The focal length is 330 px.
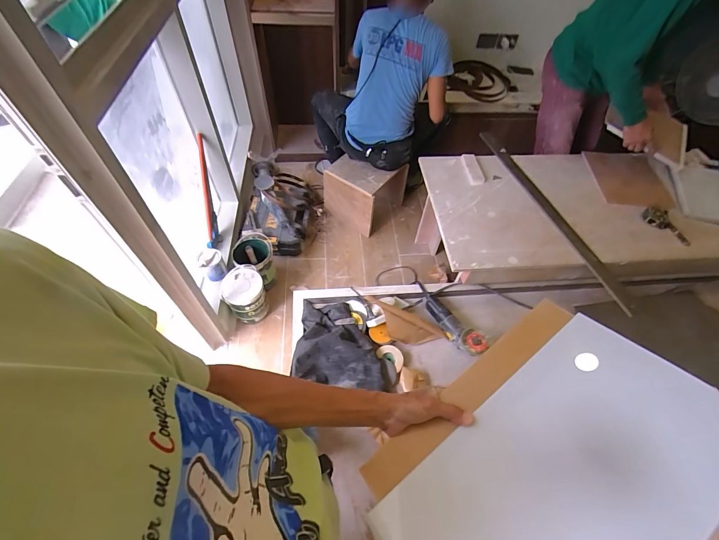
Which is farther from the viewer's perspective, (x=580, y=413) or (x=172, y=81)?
(x=172, y=81)

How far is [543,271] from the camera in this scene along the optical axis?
4.020 feet

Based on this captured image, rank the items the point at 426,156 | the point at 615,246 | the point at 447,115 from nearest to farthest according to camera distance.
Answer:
the point at 615,246 → the point at 426,156 → the point at 447,115

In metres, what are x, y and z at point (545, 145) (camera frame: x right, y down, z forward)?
(0.918, -0.613, 1.646)

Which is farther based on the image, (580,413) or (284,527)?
(580,413)

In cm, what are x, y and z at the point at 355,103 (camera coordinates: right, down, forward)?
(-2.3, -87.6, 175.3)

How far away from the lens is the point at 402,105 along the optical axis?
1.597 meters

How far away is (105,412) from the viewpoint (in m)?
0.190

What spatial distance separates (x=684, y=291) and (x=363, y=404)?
5.435 ft

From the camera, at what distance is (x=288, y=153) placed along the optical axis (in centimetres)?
229.5

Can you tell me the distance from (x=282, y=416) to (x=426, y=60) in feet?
5.511

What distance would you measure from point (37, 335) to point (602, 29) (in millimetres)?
1864

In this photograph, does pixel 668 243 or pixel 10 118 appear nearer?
pixel 10 118

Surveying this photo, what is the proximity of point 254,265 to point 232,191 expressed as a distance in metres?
0.554

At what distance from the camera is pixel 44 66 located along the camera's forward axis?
0.609 meters

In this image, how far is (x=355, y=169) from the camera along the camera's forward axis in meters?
1.810

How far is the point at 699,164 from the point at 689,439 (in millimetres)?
1903

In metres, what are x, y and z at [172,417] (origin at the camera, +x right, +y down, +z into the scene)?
(-0.132, 0.104, 0.235)

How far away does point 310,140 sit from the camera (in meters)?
2.447

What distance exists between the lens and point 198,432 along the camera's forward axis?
252 millimetres

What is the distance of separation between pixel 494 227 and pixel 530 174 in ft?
1.484

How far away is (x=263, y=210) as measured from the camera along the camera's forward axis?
181.3 cm

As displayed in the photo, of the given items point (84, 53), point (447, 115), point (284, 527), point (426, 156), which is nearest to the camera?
point (284, 527)
